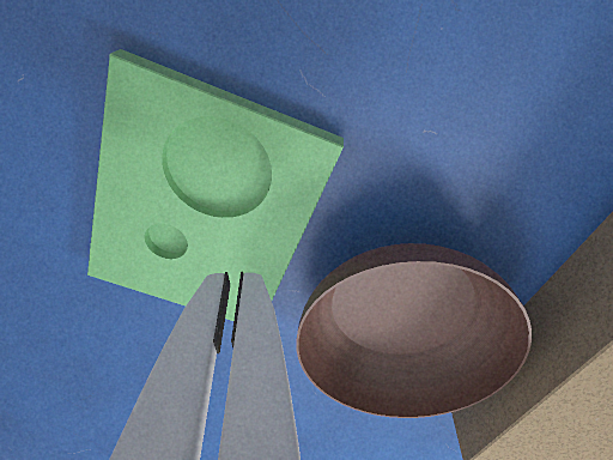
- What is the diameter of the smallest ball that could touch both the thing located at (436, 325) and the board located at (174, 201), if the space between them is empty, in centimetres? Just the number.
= 1.7
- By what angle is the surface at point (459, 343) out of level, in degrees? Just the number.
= 40
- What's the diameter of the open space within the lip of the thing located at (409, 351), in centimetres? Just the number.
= 9.7
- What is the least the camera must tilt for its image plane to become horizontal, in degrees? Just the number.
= 34
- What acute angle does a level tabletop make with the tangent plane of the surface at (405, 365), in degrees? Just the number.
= 43
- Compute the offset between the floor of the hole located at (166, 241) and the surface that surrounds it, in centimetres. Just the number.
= 0.5
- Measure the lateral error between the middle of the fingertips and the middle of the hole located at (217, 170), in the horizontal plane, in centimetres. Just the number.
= 2.8
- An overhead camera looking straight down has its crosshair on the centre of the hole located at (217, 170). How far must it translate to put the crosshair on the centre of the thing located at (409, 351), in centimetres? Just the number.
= 11.0
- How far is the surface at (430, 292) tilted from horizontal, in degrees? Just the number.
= 0
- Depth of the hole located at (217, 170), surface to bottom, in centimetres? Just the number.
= 0.5
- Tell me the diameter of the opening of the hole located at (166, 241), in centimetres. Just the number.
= 2.0
